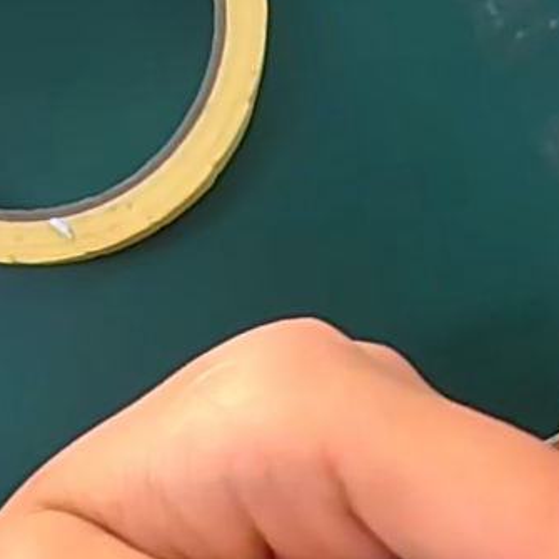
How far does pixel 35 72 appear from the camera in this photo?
0.690ft

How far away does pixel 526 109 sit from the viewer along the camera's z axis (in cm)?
21.2

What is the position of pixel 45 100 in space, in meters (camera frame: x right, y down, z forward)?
(-0.051, -0.038, 0.211)

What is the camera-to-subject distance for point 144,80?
0.212 meters

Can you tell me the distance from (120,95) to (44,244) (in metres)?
0.040

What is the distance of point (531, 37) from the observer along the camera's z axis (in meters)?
0.211

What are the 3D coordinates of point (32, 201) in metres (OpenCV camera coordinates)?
(-0.054, -0.017, 0.211)

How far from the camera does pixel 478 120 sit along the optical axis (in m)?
0.214

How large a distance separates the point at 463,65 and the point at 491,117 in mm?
12

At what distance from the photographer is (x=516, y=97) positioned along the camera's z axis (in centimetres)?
21.2

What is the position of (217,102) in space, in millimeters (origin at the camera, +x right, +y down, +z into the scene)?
(-12, -34, 193)

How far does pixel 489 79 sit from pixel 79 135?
0.086 m

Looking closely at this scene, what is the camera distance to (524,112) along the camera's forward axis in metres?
0.212

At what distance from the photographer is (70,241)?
0.192 meters

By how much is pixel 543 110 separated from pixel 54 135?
0.333 ft

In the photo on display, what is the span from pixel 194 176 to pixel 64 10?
50mm

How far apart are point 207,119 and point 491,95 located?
6.1 centimetres

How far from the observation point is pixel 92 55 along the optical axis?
21.1 cm
